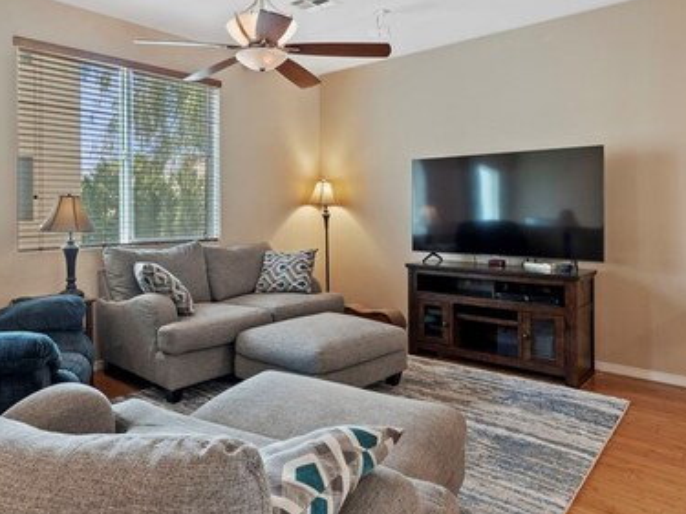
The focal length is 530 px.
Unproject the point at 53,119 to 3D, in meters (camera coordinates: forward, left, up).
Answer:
(3.35, 1.99, 0.95)

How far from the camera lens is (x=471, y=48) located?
4625mm

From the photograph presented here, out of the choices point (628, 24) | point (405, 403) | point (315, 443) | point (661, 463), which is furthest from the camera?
point (628, 24)

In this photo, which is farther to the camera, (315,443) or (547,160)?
(547,160)

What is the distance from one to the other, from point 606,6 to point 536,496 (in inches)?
134

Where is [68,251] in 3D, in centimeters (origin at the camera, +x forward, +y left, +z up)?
(328, 181, 3)

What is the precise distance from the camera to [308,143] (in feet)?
18.0

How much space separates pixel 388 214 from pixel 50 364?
365cm

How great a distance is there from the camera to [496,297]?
4138mm

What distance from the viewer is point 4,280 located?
3.17m

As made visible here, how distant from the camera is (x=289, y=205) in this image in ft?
17.6

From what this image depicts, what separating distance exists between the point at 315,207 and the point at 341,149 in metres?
0.66

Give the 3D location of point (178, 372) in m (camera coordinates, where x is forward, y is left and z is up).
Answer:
(3.15, 1.00, -0.69)

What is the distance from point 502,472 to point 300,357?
109 centimetres

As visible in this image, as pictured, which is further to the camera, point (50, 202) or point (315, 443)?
point (50, 202)

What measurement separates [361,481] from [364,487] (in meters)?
0.02

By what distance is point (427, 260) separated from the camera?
476 centimetres

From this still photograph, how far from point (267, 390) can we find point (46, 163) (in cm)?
236

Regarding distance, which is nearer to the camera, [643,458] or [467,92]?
[643,458]

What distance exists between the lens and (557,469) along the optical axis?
8.77 ft

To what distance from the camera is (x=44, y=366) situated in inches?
79.0

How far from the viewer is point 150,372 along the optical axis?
3.20 m

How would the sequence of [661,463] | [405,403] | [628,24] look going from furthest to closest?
1. [628,24]
2. [661,463]
3. [405,403]
